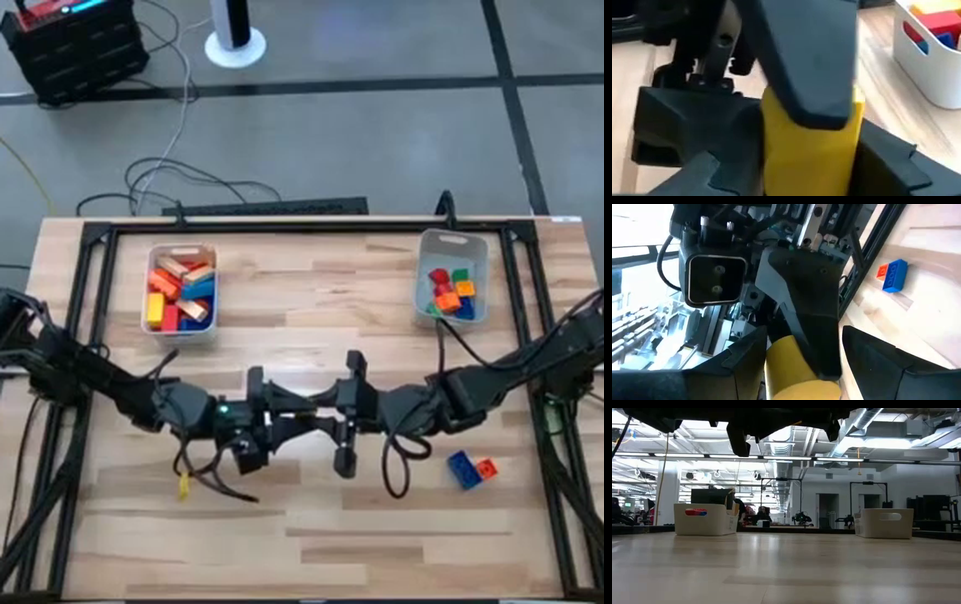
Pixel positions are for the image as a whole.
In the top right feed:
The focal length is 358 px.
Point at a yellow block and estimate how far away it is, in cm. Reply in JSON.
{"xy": [809, 156], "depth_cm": 8.1}
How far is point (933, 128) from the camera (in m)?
0.368
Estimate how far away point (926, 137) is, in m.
0.358
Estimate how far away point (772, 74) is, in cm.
7.3
